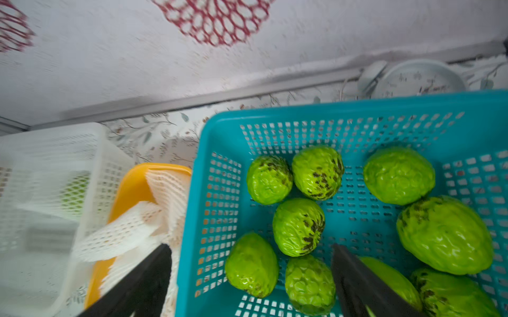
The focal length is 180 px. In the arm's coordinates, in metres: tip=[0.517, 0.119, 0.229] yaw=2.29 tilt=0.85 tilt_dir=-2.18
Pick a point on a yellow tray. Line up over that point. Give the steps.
Yellow tray: pixel (135, 192)
Spot straight below the gripper: (282, 239)
Gap right in the picture ≈ -0.267 m
Gap up in the picture ≈ 0.066 m
Picture right, in the arm's axes = (cos(yaw), sin(yaw)) = (cos(2.29), sin(2.29)) = (-0.659, 0.752)
Picture up, in the arm's axes = (-sin(yaw), cos(yaw)) = (-0.752, -0.659)
Move = gap right * picture right + gap up * picture up = -0.267 * (-0.659, 0.752) + 0.066 * (-0.752, -0.659) = (0.126, -0.244) m
New position = tip + move = (0.517, 0.119) + (0.126, -0.244) = (0.643, -0.125) m
Distance to move = sqrt(0.126^2 + (-0.244)^2) = 0.275 m
Already lined up (within 0.02 m)? 0.275 >= 0.02, so no
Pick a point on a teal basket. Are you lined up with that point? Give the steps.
Teal basket: pixel (454, 128)
Spot straight below the gripper: (282, 239)
Gap right in the picture ≈ 0.204 m
Gap up in the picture ≈ 0.116 m
Picture right, in the arm's axes = (cos(yaw), sin(yaw)) = (cos(2.29), sin(2.29)) = (-0.659, 0.752)
Picture up, in the arm's axes = (-sin(yaw), cos(yaw)) = (-0.752, -0.659)
Move = gap right * picture right + gap up * picture up = 0.204 * (-0.659, 0.752) + 0.116 * (-0.752, -0.659) = (-0.222, 0.077) m
New position = tip + move = (0.517, 0.119) + (-0.222, 0.077) = (0.295, 0.196) m
Distance to move = sqrt((-0.222)^2 + 0.077^2) = 0.235 m
Lined up (within 0.02 m)? 0.235 >= 0.02, so no
